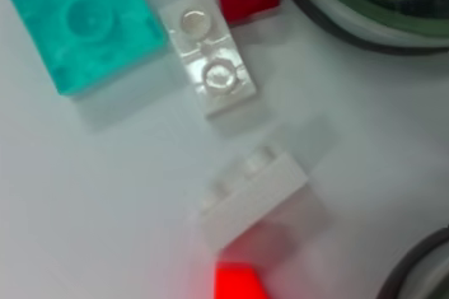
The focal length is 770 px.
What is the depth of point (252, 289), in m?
0.20
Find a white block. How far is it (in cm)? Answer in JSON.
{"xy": [201, 38], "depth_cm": 21.6}
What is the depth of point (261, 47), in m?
0.22
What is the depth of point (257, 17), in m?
0.22
